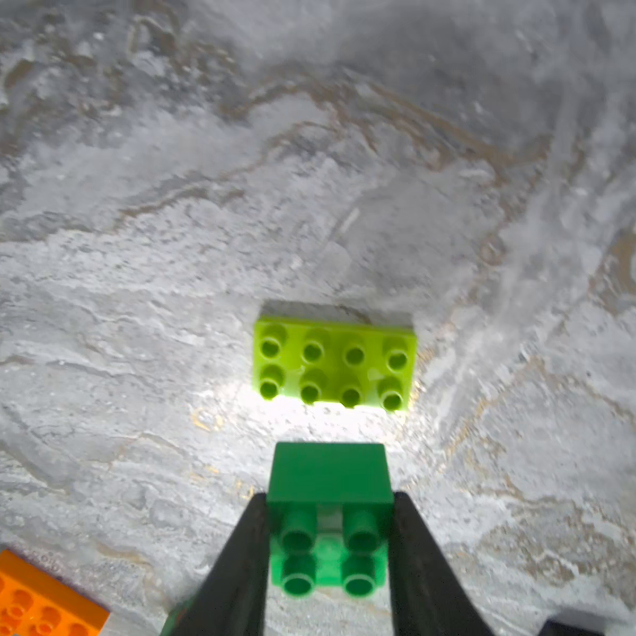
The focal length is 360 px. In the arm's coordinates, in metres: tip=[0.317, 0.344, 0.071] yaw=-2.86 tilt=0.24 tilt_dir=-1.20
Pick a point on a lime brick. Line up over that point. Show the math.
Lime brick: at (335, 362)
Spot straight below the gripper: (335, 514)
Error right in the picture ≈ -0.001 m
Error up in the picture ≈ 0.022 m
Picture right, in the arm's axes = (cos(yaw), sin(yaw)) = (cos(-2.86), sin(-2.86)) = (-0.961, -0.278)
Picture up, in the arm's axes = (-sin(yaw), cos(yaw)) = (0.278, -0.961)
Move = error right · picture right + error up · picture up = -0.001 · (-0.961, -0.278) + 0.022 · (0.278, -0.961) = (0.007, -0.021) m
Target = tip + move = (0.317, 0.344) + (0.007, -0.021) = (0.324, 0.323) m
Length of the move = √(0.007² + (-0.021)²) = 0.022 m
Already lined up (within 0.02 m)? 0.022 ≥ 0.02, so no
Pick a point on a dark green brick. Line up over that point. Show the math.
Dark green brick: at (330, 475)
Spot straight below the gripper: (335, 514)
Error right in the picture ≈ -0.001 m
Error up in the picture ≈ 0.013 m
Picture right, in the arm's axes = (cos(yaw), sin(yaw)) = (cos(-2.86), sin(-2.86)) = (-0.961, -0.278)
Picture up, in the arm's axes = (-sin(yaw), cos(yaw)) = (0.278, -0.961)
Move = error right · picture right + error up · picture up = -0.001 · (-0.961, -0.278) + 0.013 · (0.278, -0.961) = (0.005, -0.012) m
Target = tip + move = (0.317, 0.344) + (0.005, -0.012) = (0.322, 0.332) m
Length of the move = √(0.005² + (-0.012)²) = 0.013 m
Already lined up (within 0.02 m)? 0.013 < 0.02, so yes
